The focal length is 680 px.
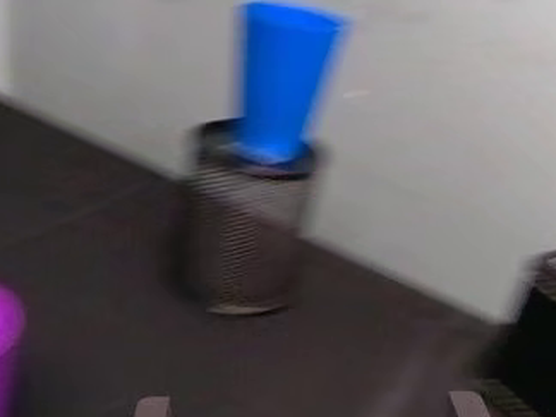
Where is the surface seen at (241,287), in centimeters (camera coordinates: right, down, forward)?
(-2.3, 4.8, 41.1)

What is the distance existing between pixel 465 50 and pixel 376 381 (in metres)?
0.413

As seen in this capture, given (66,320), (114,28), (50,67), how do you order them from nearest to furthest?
(66,320)
(114,28)
(50,67)

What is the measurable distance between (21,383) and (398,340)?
224mm

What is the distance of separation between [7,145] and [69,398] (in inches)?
12.50

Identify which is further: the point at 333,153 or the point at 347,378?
the point at 333,153

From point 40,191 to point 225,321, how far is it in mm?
200

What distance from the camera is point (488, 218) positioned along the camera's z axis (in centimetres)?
72.2

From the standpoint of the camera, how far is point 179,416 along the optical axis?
333 mm

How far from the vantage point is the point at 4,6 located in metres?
1.057

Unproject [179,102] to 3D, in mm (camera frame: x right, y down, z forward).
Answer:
(-134, -144, 910)

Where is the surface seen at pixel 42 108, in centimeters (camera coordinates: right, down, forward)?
(-38.1, -16.1, 107.6)

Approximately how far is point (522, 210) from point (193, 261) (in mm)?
414

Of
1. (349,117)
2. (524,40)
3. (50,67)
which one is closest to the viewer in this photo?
(524,40)

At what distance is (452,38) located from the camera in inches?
27.00

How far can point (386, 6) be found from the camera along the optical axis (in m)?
0.713

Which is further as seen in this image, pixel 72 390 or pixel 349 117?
pixel 349 117

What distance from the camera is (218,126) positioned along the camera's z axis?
439 millimetres

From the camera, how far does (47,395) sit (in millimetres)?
328

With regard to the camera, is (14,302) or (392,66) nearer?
(14,302)

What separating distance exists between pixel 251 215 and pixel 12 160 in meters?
0.266

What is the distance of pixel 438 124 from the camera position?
2.363 feet

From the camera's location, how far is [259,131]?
1.323 ft
